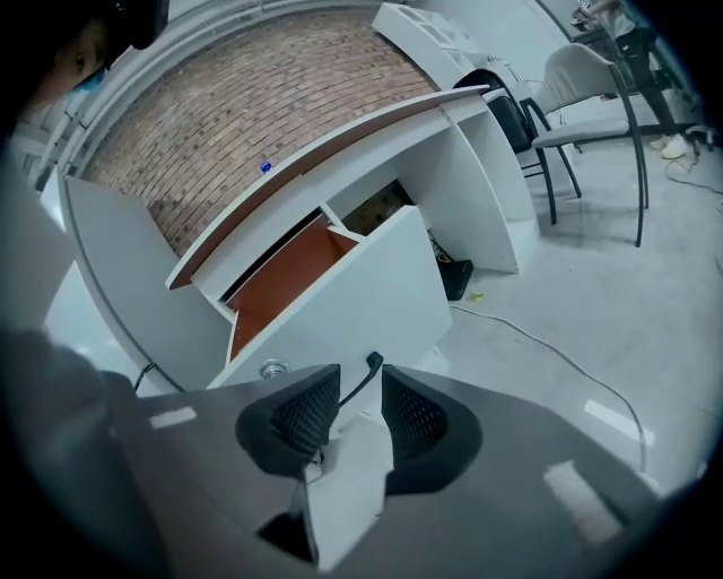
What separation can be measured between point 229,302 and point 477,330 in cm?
77.0

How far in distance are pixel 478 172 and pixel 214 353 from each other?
3.820 ft

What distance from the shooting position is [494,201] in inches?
18.77

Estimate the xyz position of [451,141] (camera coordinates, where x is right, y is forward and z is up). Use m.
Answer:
(0.307, 0.439, 0.460)

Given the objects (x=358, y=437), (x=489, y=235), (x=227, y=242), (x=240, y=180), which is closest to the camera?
(x=227, y=242)

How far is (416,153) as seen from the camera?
59.7 centimetres

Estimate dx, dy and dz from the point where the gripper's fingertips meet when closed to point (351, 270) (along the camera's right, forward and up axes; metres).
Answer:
(0.002, 0.000, 0.058)

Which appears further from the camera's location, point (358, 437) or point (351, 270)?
point (358, 437)

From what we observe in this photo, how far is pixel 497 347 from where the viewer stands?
443 millimetres

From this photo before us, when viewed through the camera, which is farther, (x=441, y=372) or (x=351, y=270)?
(x=441, y=372)

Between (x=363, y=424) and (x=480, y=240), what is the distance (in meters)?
0.887

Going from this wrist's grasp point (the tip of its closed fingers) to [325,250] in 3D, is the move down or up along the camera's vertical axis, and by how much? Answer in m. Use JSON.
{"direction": "up", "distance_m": 0.117}

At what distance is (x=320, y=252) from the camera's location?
375mm

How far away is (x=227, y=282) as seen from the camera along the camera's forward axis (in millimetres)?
298

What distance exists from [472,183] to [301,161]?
1.901ft

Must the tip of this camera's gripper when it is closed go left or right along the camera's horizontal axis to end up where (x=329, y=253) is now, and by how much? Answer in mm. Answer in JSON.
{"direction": "left", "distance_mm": 64}

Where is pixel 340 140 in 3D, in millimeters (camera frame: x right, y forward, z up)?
(-39, 286, 277)

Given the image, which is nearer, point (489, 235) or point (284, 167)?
point (284, 167)

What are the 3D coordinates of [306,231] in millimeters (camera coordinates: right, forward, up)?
(-112, 343, 100)

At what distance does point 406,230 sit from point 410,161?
755 mm

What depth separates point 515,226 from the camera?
682 mm

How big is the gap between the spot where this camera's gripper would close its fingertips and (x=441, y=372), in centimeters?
57.2

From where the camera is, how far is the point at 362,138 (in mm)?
338

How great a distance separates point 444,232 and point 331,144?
740 millimetres

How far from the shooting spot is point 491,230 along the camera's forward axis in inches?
22.33

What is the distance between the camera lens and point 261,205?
29.5 centimetres

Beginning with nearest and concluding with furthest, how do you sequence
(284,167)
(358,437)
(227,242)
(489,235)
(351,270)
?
(351,270), (284,167), (227,242), (358,437), (489,235)
